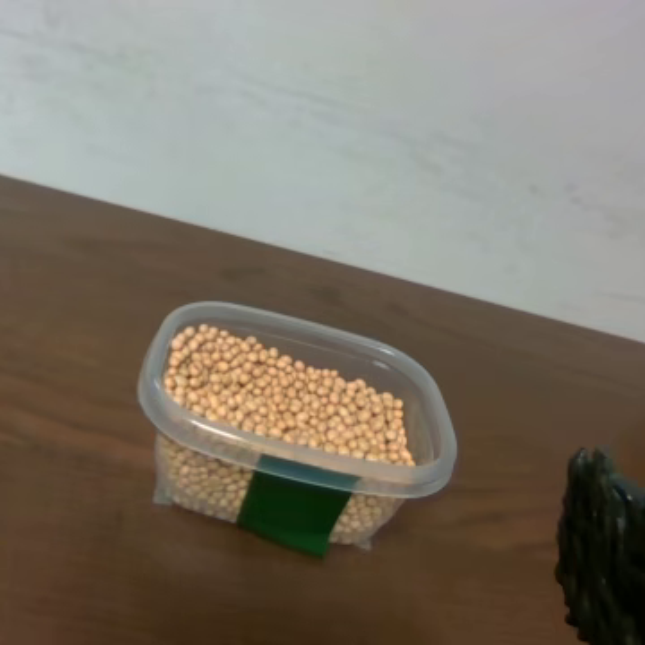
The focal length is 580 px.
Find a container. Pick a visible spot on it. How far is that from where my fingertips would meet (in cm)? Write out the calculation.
Where the fingertips would meet: at (258, 533), depth ≈ 9.5 cm
Container: at (199, 447), depth ≈ 25.2 cm
Forward = object depth − fingertip depth = 25.2 − 9.5 = 15.7 cm
Right of the fingertips ≈ -2.6 cm
Down from the fingertips ≈ 2.0 cm
Straight-line distance = √(forward² + right² + down²) = √(15.7² + (-2.6)² + 2.0²) = 16.0 cm
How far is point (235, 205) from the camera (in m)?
0.61
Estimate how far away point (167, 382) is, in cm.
28.0
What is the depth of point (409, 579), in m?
0.30
